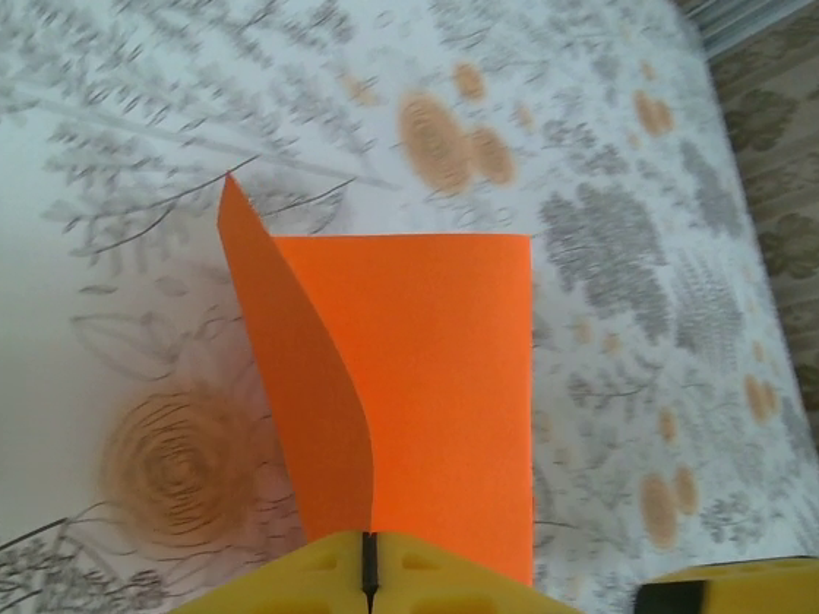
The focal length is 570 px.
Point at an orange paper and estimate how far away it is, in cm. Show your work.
Pixel: (391, 339)
Edge pixels: (264, 381), (529, 379)
Span in pixels = sqrt((529 - 264)^2 + (381 - 379)^2) = 265 px
Physical span: about 6.2 cm
Distance from the camera = focal length * physical span / span in pixels = 570 * 6.2 / 265 = 13.3 cm
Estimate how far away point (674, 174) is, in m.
0.445
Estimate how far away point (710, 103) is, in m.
0.573
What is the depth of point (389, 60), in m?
0.238
